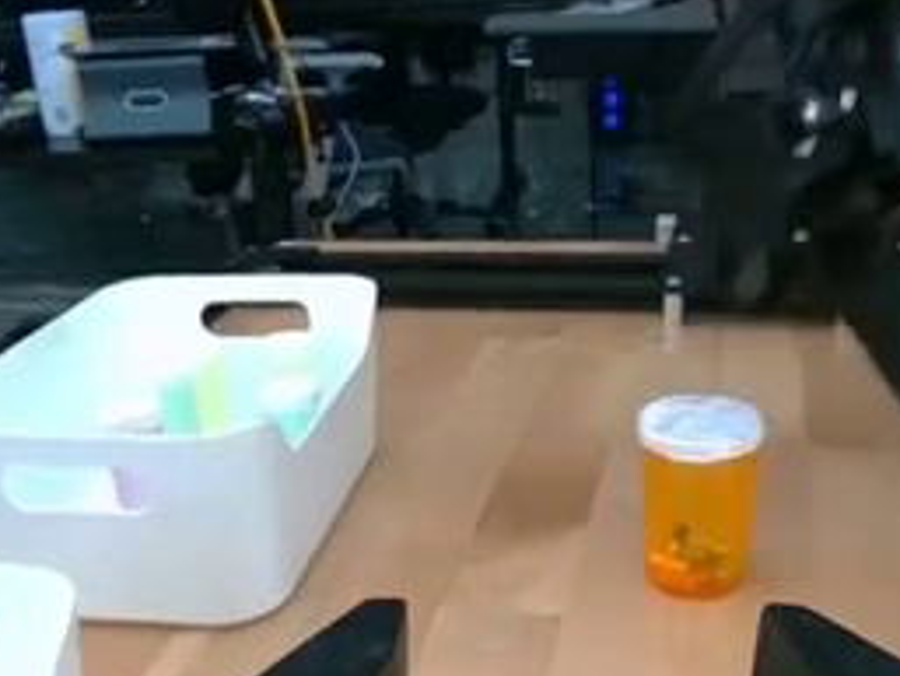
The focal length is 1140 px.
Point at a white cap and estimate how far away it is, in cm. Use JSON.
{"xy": [698, 429], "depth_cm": 42.1}
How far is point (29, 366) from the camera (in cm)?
48.1
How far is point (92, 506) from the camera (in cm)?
41.3
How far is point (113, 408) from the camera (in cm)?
53.5
